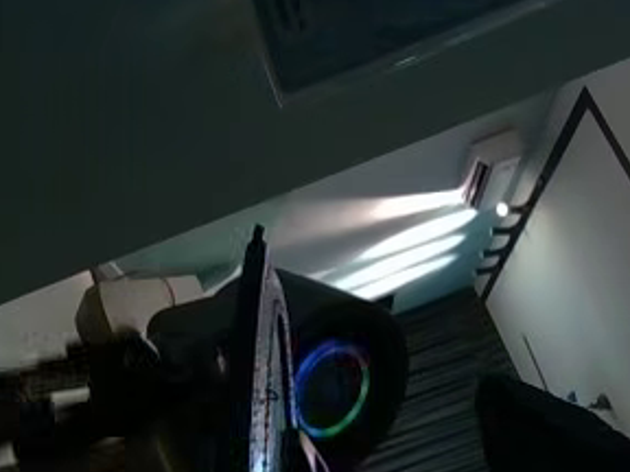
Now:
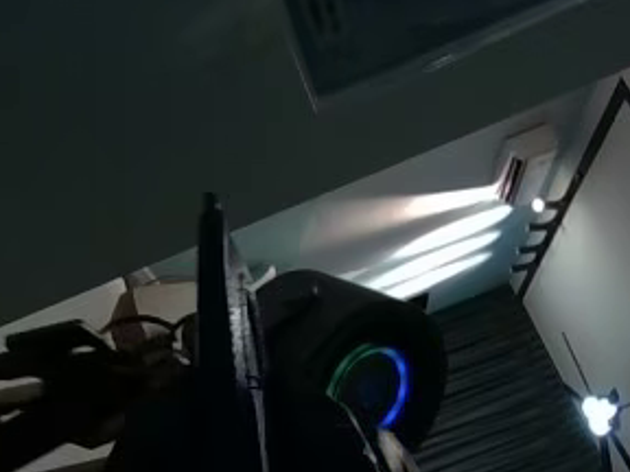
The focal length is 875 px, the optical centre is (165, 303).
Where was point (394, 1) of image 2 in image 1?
[360, 1]
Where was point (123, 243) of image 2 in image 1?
[89, 237]
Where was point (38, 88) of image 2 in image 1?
[5, 79]
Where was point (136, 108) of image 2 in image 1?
[104, 101]
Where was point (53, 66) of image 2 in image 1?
[21, 57]
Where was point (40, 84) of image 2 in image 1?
[7, 75]
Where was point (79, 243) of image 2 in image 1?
[45, 236]
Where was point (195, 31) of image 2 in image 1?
[163, 26]
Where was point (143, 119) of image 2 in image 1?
[110, 112]
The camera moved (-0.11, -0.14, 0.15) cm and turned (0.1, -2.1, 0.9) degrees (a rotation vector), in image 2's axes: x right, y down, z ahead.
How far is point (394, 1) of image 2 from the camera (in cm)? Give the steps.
Same point in image 1: (360, 1)
Lens distortion: small
With the camera's turn undone = (360, 1) rotated by (-0.1, 2.1, -0.9) degrees = (389, -3)
Parallax in x = 389 − 394 = -5 px, too small to triangulate
Depth by eye ≈ 24.6 cm
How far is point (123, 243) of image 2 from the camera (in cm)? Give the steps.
Same point in image 1: (89, 237)
Lens distortion: small
With the camera's turn undone = (89, 237) rotated by (-0.1, 2.1, -0.9) degrees = (120, 240)
Parallax in x = 120 − 123 = -3 px, too small to triangulate
Depth by eye ≈ 38.1 cm
